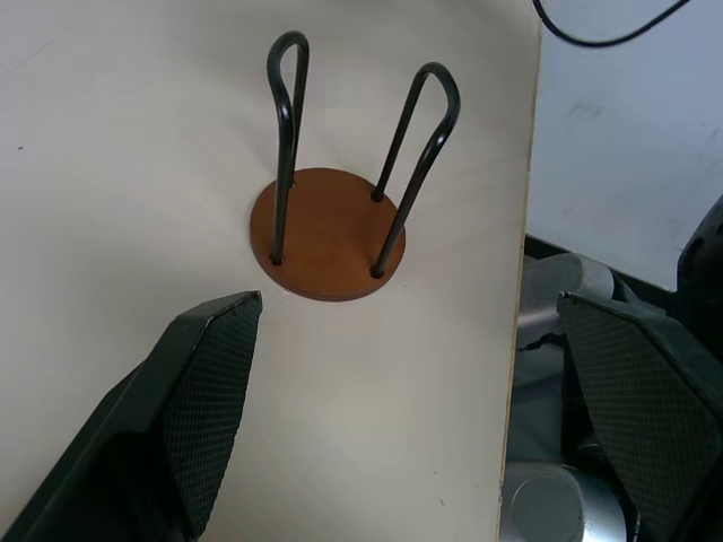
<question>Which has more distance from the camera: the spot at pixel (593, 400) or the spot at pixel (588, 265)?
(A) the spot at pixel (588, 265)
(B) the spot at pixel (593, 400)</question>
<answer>(A)</answer>
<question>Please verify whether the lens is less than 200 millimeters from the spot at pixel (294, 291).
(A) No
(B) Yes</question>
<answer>(A)</answer>
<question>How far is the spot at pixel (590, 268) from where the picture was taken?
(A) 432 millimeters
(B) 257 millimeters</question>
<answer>(A)</answer>
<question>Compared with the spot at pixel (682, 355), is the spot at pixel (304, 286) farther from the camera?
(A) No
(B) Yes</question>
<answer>(B)</answer>
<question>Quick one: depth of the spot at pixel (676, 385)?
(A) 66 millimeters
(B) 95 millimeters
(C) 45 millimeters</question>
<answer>(A)</answer>
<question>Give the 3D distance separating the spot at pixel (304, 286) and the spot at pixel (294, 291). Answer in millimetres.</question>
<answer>9 millimeters.</answer>
